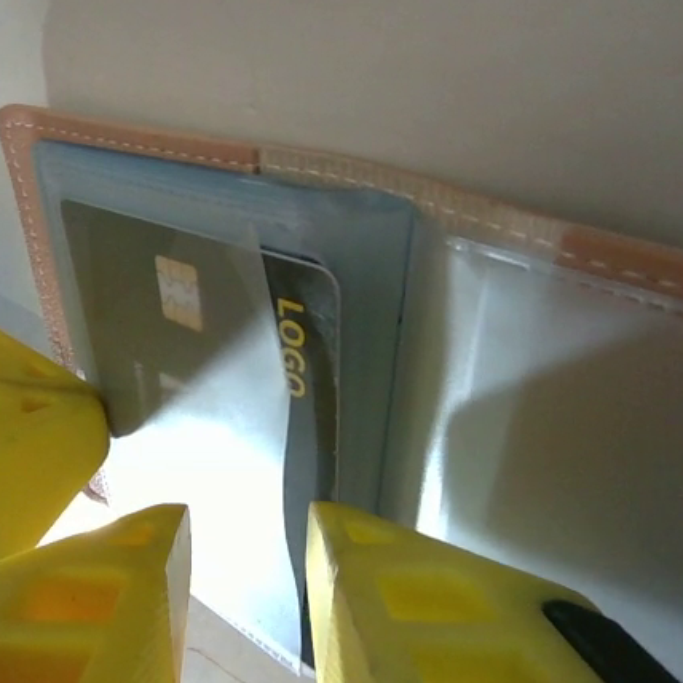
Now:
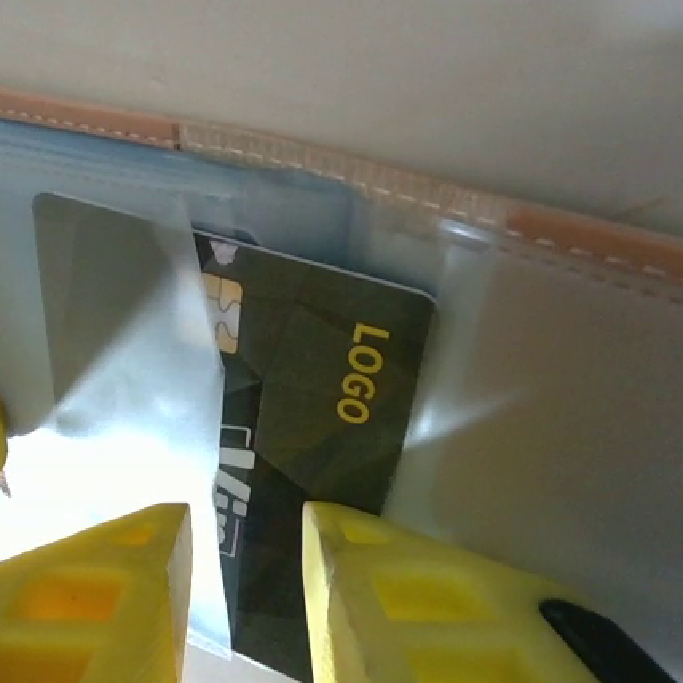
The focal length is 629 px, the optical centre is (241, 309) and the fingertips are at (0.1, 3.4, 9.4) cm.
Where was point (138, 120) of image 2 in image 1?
[219, 146]
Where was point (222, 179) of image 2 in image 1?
[293, 201]
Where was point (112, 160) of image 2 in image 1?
[192, 185]
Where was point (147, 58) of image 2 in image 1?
[238, 86]
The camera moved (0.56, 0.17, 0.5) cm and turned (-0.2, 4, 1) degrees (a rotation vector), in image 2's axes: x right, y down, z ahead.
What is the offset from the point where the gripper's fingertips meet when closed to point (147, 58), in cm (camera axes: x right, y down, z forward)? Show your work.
In image 1: (238, 86)
Lens distortion: small
With the camera's turn undone = (238, 86) rotated by (0.2, -4, -1) degrees = (190, 83)
Shift in x = 190 - 147 = 43 px
Pixels from centre = 190 - 241 = -51 px
Depth = (focal length * move right - pixels from centre * move ahead) / shift = (629 * 0.56 - (-51) * 0.5) / 43 = (352.24 - (-25.5)) / 43 = 377.74 / 43 = 8.8 cm
Right of the camera = (x - centre x) * depth / focal length = (147 - 241) * 8.8 / 629 = -1.3 cm
Down from the camera = (y - centre y) * depth / focal length = (58 - 309) * 8.8 / 629 = -3.5 cm
Offset = (right, down, depth) - fingertips = (-1.3, -3.5, 8.8) - (0.1, 3.4, 9.4) = (-1.4, -6.9, -0.6) cm
Between the fingers? no
